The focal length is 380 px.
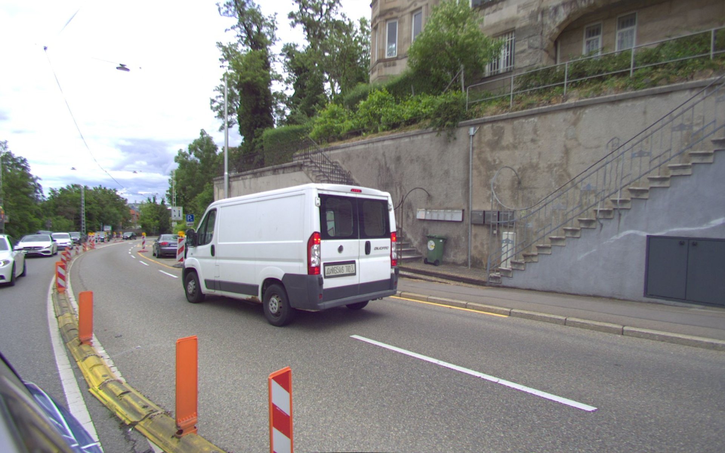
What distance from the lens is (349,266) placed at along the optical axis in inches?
190

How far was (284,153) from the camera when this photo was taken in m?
20.4

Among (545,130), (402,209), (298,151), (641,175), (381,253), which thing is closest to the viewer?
(381,253)

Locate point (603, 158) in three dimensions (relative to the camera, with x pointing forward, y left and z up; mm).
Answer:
(8531, -5586, 1476)

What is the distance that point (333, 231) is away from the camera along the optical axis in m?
4.99

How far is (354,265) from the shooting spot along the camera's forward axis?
4852mm

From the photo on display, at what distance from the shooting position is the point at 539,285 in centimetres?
818

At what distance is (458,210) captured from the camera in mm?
10837

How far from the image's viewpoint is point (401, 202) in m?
6.49

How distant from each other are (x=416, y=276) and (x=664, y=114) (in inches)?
253

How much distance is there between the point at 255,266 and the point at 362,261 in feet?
7.12

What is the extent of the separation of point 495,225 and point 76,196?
8474cm

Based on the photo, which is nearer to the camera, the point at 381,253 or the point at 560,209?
the point at 381,253

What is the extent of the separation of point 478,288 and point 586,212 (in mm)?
3051

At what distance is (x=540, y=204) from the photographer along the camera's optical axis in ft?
31.4

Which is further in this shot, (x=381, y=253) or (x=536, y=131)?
(x=536, y=131)

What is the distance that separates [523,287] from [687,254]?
2.91 metres

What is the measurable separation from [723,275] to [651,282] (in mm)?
952

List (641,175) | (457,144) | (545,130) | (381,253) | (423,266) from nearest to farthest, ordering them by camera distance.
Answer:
(381,253)
(423,266)
(641,175)
(545,130)
(457,144)

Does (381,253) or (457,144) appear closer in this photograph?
(381,253)

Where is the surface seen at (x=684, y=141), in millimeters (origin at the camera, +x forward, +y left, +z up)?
(7490, -6518, 1622)

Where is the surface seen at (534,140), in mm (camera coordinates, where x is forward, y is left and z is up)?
(9584, -4523, 2098)

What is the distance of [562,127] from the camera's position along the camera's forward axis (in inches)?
360
